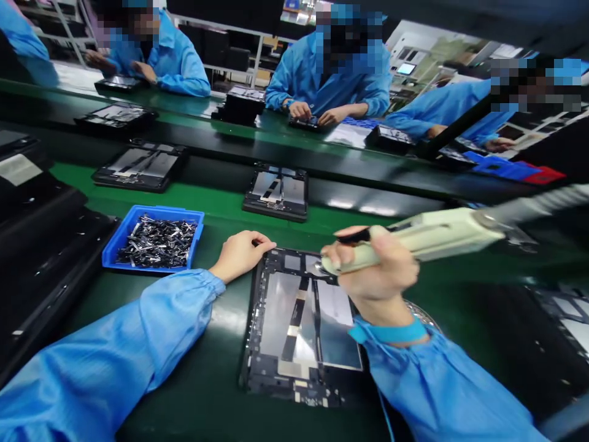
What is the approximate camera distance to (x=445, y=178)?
1080 millimetres

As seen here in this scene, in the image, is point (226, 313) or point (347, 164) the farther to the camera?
point (347, 164)

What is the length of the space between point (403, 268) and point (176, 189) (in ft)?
1.511

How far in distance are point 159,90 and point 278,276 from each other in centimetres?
124.6

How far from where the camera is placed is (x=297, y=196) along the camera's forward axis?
20.17 inches

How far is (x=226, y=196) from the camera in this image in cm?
47.1

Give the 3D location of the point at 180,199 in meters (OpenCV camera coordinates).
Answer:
(-0.262, -0.067, 0.401)

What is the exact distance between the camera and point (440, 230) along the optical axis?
0.166m

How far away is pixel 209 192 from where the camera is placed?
459mm

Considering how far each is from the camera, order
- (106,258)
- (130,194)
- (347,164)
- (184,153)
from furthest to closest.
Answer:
(347,164) > (184,153) > (130,194) > (106,258)

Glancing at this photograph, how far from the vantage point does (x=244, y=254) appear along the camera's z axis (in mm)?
285

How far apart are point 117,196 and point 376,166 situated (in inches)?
40.72

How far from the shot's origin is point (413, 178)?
1028 mm

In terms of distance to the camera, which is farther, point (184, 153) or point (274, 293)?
point (184, 153)

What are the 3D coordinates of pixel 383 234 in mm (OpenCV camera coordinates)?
(68, 14, 180)

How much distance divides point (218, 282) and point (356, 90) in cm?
128.8

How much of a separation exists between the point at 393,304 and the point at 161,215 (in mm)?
359

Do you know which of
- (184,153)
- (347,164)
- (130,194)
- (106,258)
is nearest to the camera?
(106,258)

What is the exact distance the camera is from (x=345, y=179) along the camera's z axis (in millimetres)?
734

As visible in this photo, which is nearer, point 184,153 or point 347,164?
point 184,153

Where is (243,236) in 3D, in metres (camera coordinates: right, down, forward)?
(-0.083, 0.035, 0.310)

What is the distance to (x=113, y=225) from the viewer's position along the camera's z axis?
0.229 m

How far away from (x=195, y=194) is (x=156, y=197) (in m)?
0.091
